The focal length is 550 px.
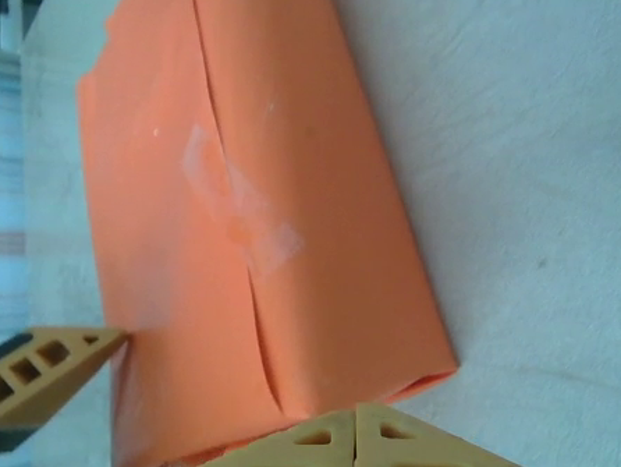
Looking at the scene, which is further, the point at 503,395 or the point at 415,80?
the point at 415,80

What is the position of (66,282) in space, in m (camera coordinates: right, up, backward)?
(-0.253, -0.051, -0.590)

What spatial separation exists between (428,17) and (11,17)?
9.844 feet

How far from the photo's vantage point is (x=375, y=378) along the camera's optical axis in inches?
6.58

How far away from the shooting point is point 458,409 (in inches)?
7.65

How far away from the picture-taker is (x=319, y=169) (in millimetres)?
184

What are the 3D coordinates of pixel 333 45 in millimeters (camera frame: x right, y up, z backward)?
(9, 73, -214)

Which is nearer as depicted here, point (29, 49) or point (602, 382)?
point (602, 382)

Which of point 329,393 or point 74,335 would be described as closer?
point 329,393

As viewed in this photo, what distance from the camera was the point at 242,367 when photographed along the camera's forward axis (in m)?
0.173

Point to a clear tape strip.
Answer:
(240, 204)

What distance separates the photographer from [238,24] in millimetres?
194

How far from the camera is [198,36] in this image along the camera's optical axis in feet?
0.653

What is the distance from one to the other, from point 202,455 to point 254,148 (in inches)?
4.27

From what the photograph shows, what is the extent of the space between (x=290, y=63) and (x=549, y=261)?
110 millimetres

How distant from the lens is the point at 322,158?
0.187m

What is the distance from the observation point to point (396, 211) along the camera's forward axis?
200 mm

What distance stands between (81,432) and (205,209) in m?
0.442
